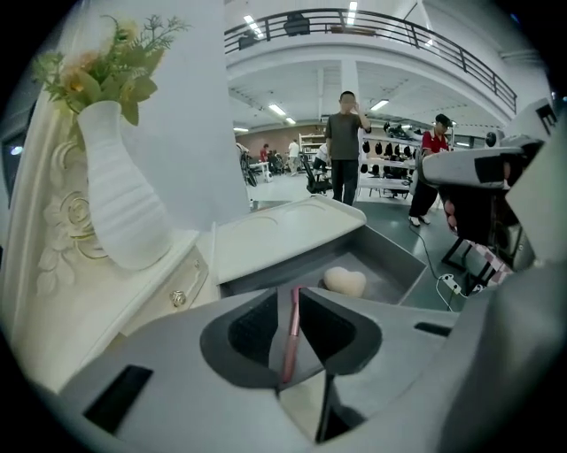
Quick one: depth of pixel column 387, row 244 in inches?

Approx. 6.7 inches.

Estimate the distance from the camera to the thin pink pencil seen at column 291, row 333. In inches, please.

Approx. 4.9 inches.

Pixel column 283, row 122 or pixel column 298, row 217: which one is nearer the camera?

Pixel column 298, row 217.

